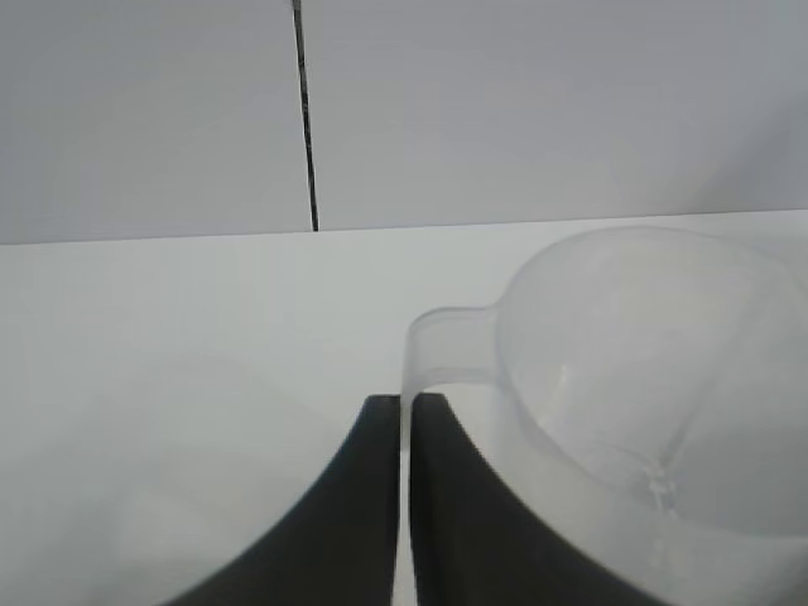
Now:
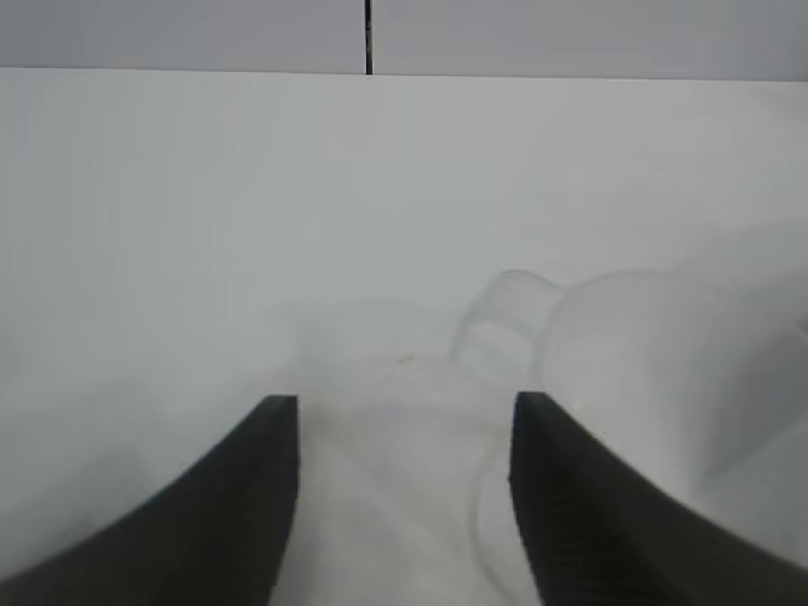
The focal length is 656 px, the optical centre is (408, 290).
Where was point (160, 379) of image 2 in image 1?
[143, 547]
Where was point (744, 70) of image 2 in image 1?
[630, 212]
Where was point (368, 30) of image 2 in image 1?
[311, 202]
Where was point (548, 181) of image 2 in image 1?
[469, 330]
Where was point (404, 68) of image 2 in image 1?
[345, 229]
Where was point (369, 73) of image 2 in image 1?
[316, 230]
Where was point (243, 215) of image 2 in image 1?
[208, 383]
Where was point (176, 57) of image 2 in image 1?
[144, 232]
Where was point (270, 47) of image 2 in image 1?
[227, 219]
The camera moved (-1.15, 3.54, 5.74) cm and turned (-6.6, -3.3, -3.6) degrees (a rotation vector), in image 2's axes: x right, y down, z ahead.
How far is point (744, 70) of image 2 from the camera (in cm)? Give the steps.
In image 1: (630, 212)
Lens distortion: small
Corrected for the turn = (630, 212) rotated by (6.6, 3.3, 3.6) degrees = (685, 147)
Disparity in y = 147 − 70 = 77 px
Pixels from centre = 147 − 290 = -143 px
Depth = (focal length × move down − pixels from centre × move ahead) / disparity = (656 × 3.54 − (-143) × 5.74) / 77 = (2322.24 − (-820.82)) / 77 = 3143.06 / 77 = 40.8 cm
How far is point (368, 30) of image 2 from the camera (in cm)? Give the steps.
In image 1: (311, 202)
Lens distortion: small
Corrected for the turn = (311, 202) rotated by (6.6, 3.3, 3.6) degrees = (356, 120)
Disparity in y = 120 − 30 = 90 px
Pixels from centre = 120 − 290 = -170 px
Depth = (focal length × move down − pixels from centre × move ahead) / disparity = (656 × 3.54 − (-170) × 5.74) / 90 = (2322.24 − (-975.8)) / 90 = 3298.04 / 90 = 36.6 cm
